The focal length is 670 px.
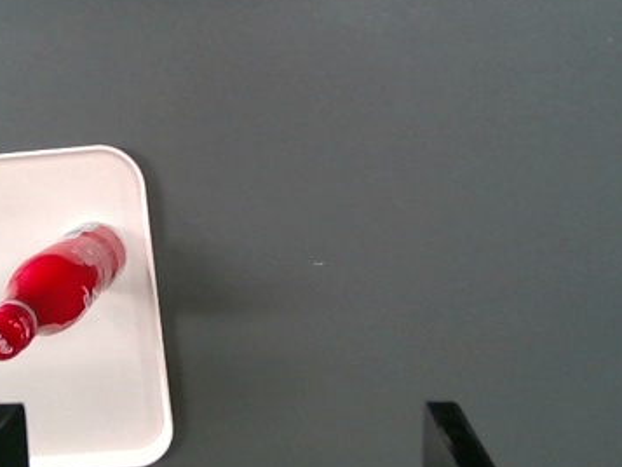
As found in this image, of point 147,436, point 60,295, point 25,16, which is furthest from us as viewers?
point 147,436

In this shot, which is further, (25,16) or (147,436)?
(147,436)

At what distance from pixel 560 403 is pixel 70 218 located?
429 mm

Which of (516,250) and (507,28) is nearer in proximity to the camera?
(507,28)

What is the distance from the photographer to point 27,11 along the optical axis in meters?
0.490

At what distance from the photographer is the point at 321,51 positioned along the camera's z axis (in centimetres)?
51.1

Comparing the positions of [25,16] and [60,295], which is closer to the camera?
[60,295]

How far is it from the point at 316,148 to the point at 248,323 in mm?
152

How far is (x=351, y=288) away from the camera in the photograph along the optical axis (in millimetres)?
551

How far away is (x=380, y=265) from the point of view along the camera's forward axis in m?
0.549

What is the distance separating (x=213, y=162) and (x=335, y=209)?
0.103 metres

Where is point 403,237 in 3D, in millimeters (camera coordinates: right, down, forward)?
(73, 3, 545)

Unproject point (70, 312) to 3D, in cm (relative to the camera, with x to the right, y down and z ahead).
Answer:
(-15.1, 5.0, 41.5)

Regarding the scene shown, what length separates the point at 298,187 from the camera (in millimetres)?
531

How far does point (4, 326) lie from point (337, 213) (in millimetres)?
269

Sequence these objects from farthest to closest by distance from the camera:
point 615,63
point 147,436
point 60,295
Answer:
point 147,436 → point 615,63 → point 60,295

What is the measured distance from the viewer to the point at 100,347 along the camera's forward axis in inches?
21.53

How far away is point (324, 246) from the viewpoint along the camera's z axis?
542 millimetres

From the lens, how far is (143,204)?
52.1cm

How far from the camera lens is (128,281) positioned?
21.13 inches

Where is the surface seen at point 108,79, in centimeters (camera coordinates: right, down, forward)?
(-15.7, -12.0, 50.4)

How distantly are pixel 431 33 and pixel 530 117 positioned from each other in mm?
102

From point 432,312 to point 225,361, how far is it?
17.4 centimetres
